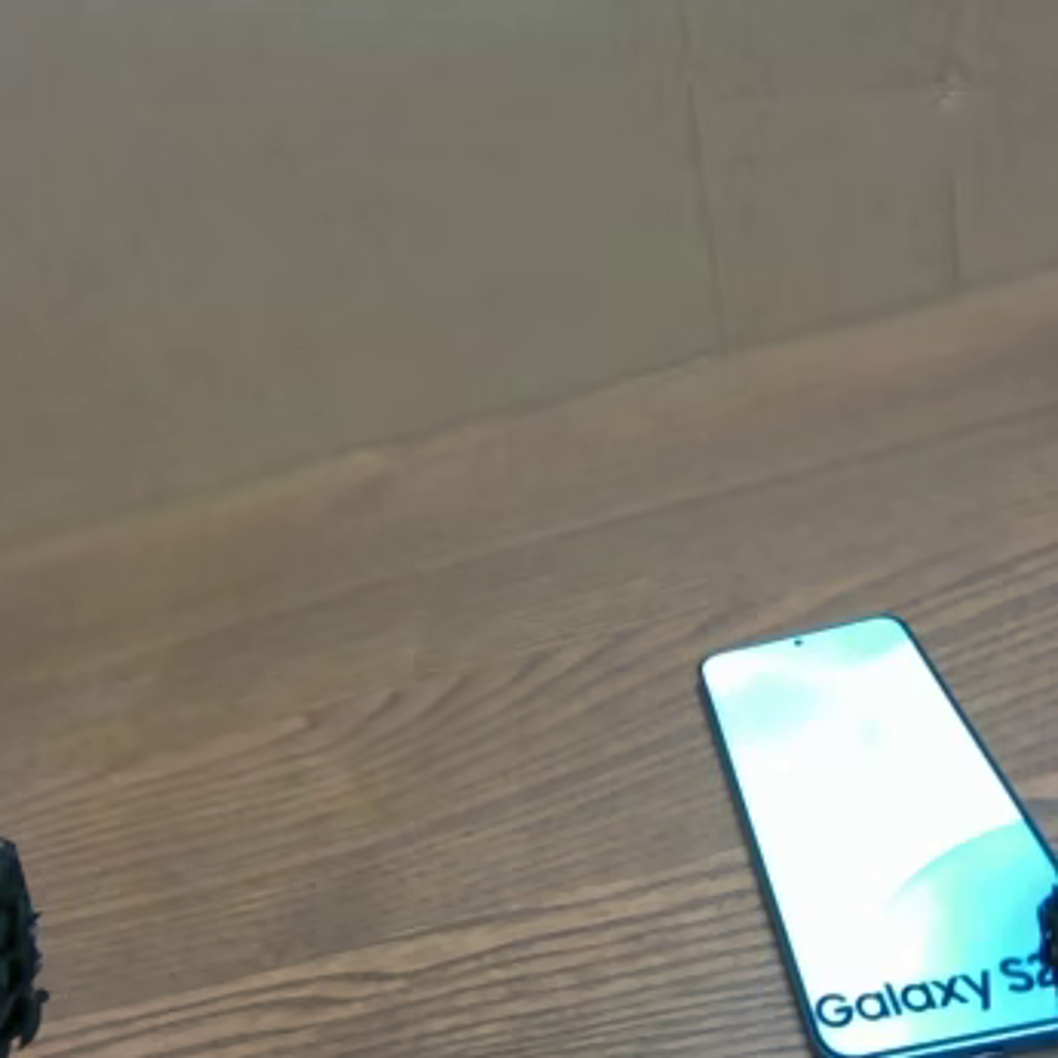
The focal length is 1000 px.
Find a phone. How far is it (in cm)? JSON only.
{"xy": [903, 857], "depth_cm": 27.4}
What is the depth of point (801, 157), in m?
0.573
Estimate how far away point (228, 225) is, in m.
0.563
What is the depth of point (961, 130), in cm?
57.3
